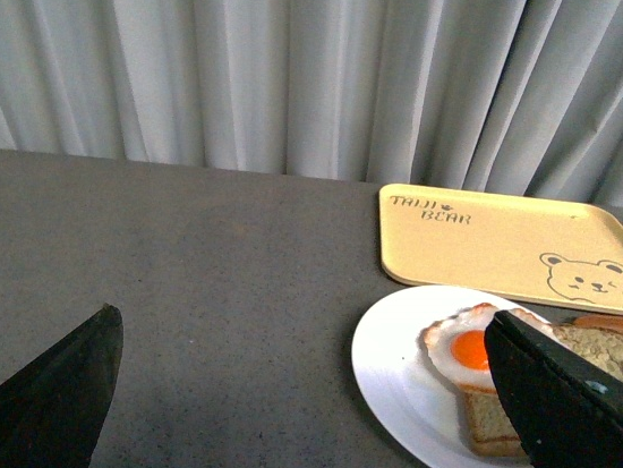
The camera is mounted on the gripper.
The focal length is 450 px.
Q: What three-part shift, in the hand's frame, reaches the plate at pixel (397, 369) in cm?
A: The move is 10.9 cm to the right, 23.0 cm down and 19.6 cm forward.
